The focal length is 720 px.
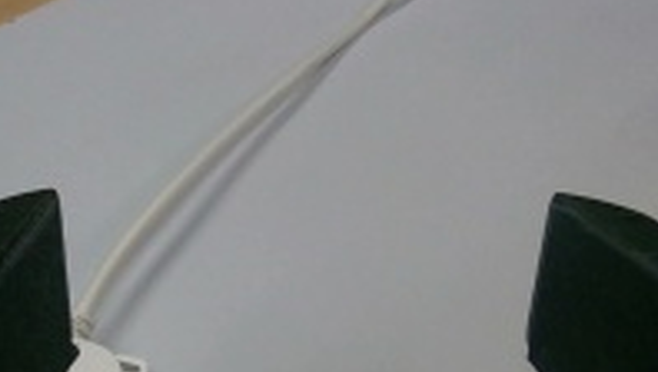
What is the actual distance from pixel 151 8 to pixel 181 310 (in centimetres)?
24.6

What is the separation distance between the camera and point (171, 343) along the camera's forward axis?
0.28 metres

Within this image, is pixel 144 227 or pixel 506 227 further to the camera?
pixel 506 227

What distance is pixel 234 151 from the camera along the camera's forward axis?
367 millimetres

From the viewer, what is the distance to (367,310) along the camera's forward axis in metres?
0.29

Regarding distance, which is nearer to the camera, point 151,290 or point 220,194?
point 151,290

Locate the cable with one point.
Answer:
[277,91]

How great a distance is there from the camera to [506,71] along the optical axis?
0.42 metres

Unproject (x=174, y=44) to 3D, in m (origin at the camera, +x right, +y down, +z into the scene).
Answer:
(-0.093, -0.084, 0.436)

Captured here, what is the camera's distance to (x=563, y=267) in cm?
10.4

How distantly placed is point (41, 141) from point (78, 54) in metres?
0.08

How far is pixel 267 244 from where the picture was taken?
1.049ft

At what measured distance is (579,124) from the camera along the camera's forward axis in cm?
39.0

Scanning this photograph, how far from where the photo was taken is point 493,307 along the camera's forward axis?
298 millimetres

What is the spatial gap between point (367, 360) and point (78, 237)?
5.58 inches

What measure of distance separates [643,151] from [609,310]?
1.000 feet

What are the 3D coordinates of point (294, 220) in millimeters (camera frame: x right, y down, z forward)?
(-17, 16, 331)

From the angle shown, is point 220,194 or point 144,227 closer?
point 144,227
